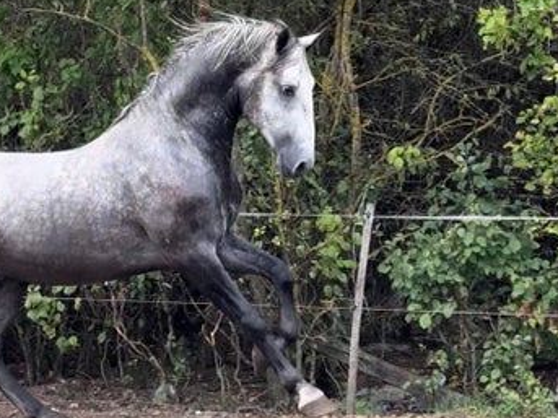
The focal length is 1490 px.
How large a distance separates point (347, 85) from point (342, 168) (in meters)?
0.50

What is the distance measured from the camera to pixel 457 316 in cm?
841

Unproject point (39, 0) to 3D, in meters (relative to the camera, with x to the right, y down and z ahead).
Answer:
(-1.40, -1.22, 8.71)

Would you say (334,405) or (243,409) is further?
(243,409)

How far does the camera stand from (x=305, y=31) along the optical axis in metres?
8.59

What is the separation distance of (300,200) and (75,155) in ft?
5.57

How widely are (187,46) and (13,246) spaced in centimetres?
127

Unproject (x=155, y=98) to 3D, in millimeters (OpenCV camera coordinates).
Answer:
(-594, -531, 7147)

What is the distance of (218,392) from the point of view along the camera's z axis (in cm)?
884

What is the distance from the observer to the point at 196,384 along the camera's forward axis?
8.97 meters

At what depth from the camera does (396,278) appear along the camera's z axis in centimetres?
828

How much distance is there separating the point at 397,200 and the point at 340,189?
1.35 ft

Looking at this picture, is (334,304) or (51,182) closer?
(51,182)

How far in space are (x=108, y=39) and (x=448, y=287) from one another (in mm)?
2419

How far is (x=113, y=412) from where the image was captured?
27.4 feet

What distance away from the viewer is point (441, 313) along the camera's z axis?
819 cm

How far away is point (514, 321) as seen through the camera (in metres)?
8.36

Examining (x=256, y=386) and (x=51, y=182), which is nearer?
(x=51, y=182)

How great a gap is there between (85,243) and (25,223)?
0.31 meters

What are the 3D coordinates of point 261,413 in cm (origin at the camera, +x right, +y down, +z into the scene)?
(-10, 114, 835)

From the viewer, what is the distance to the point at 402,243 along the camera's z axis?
8.49m
